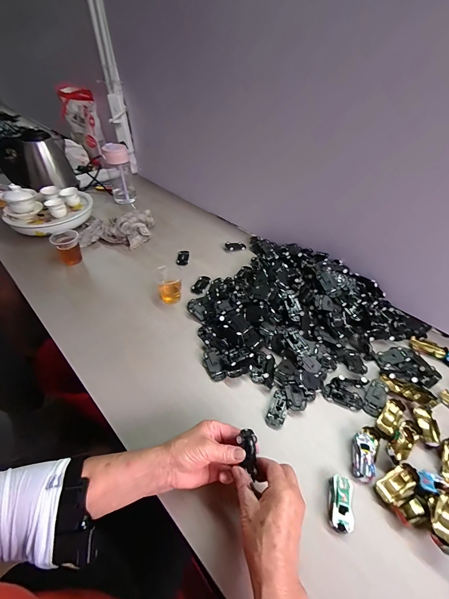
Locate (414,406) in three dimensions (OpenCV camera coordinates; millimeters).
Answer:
(322, 182, 471)

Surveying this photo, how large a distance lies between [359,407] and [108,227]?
77.8 centimetres

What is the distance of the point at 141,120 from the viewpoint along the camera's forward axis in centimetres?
102.2

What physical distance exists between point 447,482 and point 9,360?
122.9 cm

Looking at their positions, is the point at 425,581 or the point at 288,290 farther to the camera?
the point at 288,290

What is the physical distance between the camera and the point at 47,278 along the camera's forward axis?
29.88 inches

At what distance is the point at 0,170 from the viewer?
112.5 cm

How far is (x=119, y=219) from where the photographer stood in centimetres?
81.9

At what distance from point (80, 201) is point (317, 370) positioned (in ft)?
2.772

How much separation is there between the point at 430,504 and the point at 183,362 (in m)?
0.416

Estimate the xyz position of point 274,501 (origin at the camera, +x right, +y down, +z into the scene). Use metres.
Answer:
(0.054, 0.220, 0.302)

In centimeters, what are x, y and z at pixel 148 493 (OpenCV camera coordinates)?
(-9.6, 24.6, 35.2)

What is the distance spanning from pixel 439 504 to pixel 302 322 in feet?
1.036

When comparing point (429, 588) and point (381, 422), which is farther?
point (381, 422)

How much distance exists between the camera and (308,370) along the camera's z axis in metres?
0.503

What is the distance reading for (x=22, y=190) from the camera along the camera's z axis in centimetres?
78.5

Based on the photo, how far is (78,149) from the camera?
1.140 meters

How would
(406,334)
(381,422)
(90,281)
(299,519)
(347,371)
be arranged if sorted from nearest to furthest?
(299,519) < (381,422) < (347,371) < (406,334) < (90,281)

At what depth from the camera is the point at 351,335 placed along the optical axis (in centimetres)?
55.8

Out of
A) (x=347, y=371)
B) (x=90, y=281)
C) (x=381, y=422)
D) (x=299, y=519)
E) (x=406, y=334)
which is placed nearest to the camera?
(x=299, y=519)

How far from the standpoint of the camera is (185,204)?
1.026 metres

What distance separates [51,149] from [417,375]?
1193mm
